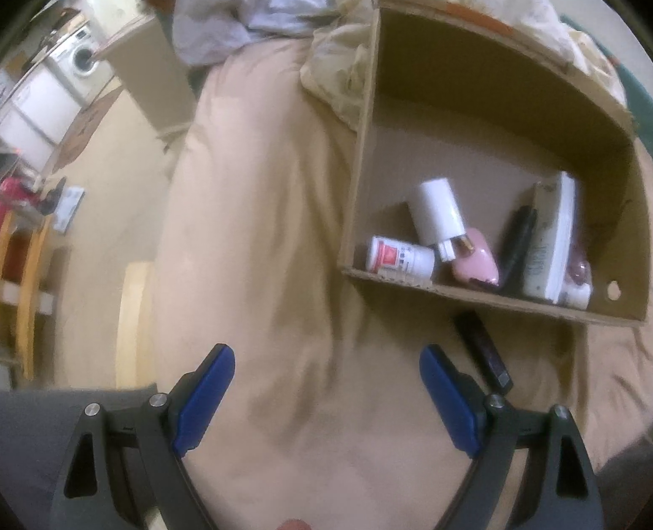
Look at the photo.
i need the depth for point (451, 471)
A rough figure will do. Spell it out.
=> fourteen centimetres
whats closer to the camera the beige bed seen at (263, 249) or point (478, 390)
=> point (478, 390)
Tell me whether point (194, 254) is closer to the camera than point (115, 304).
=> yes
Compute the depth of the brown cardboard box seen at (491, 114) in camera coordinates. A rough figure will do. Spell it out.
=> eighteen centimetres
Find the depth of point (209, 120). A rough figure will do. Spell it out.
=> twenty-six centimetres
